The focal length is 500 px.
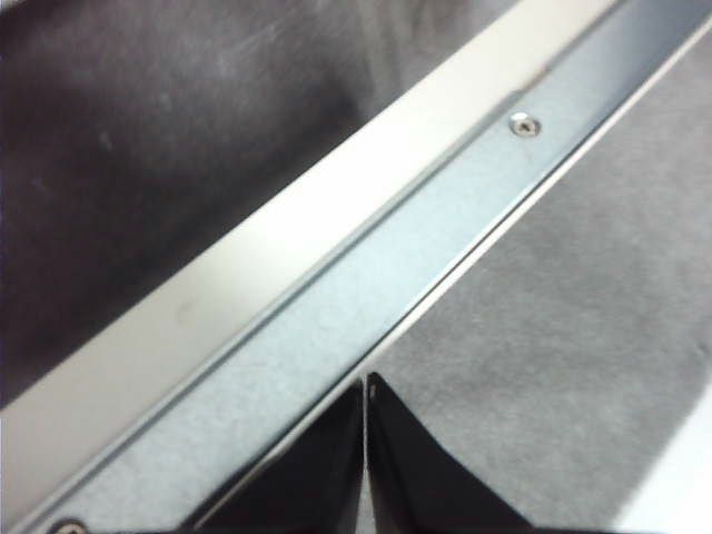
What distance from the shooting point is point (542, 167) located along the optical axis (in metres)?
0.108

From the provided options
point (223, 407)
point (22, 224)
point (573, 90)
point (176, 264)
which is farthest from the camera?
point (176, 264)

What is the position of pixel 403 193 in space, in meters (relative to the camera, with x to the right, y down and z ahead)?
(0.008, -0.016, 0.109)

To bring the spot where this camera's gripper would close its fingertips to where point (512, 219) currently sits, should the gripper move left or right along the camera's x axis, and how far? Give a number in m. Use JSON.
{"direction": "right", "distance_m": 0.030}

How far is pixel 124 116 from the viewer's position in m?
0.206

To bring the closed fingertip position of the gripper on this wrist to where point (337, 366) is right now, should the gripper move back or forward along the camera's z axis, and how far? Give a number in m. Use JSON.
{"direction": "back", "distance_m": 0.027}

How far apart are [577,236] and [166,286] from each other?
7.64 inches

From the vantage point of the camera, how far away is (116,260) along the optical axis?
217 mm

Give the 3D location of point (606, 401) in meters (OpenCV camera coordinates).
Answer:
(0.108, 0.059, 0.225)

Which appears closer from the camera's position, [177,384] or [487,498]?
[487,498]

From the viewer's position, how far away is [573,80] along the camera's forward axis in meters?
0.115

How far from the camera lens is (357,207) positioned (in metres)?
0.108

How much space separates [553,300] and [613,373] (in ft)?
0.140

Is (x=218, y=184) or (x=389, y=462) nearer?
(x=389, y=462)

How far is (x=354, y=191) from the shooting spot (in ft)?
0.360

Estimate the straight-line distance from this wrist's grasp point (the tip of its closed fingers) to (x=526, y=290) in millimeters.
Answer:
125

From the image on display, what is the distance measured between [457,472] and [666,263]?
218mm

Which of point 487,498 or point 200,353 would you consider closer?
point 487,498

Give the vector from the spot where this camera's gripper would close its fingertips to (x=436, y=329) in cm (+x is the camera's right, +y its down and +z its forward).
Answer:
(2.9, -0.4, 8.6)

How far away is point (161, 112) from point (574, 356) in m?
0.206

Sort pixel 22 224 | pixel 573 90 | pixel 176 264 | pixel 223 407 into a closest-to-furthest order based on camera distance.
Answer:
1. pixel 223 407
2. pixel 573 90
3. pixel 22 224
4. pixel 176 264

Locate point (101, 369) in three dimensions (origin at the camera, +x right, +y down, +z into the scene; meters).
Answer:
(-0.050, 0.020, 0.098)

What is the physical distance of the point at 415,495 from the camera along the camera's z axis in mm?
72

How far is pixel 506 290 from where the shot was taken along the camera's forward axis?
0.726ft

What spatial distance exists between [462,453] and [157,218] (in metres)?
0.162

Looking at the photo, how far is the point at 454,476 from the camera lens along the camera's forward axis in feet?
0.252

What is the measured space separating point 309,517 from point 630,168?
24.4cm
